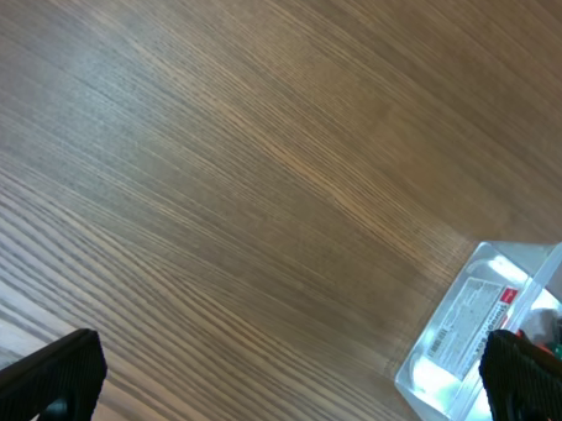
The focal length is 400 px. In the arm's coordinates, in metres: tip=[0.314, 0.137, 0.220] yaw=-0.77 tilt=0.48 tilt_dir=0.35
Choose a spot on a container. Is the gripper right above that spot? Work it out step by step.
Container: pixel (526, 287)
Spot straight below the gripper: (230, 241)
Gap right in the picture ≈ 0.202 m
Gap up in the picture ≈ -0.027 m
Picture right, in the arm's axes = (cos(yaw), sin(yaw)) = (cos(-0.77), sin(-0.77)) = (0.718, -0.696)
Picture up, in the arm's axes = (-sin(yaw), cos(yaw)) = (0.696, 0.718)
Move = gap right · picture right + gap up · picture up = 0.202 · (0.718, -0.696) + (-0.027) · (0.696, 0.718) = (0.126, -0.160) m
Goal = tip + move = (0.314, 0.137) + (0.126, -0.160) = (0.440, -0.023) m
Distance to move = √(0.126² + (-0.160)²) = 0.204 m
Lined up (within 0.02 m)? 0.204 ≥ 0.02, so no
